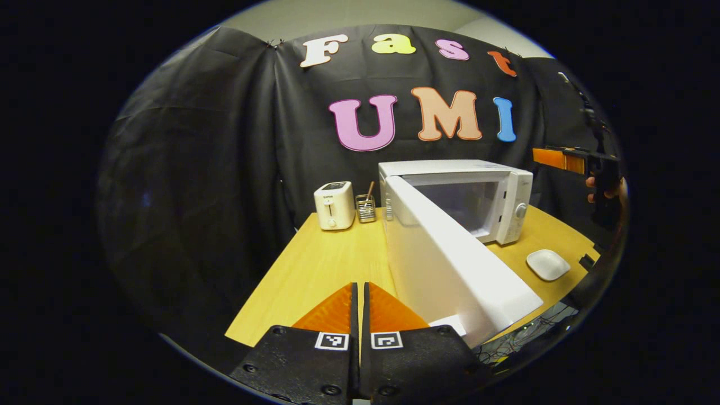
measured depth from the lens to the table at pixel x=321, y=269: 0.426 m.
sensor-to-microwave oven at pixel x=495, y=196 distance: 0.378 m.
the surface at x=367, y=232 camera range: 0.605 m.
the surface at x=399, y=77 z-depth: 0.606 m.
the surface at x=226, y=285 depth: 0.454 m.
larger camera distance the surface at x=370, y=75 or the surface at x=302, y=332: The surface at x=370, y=75.
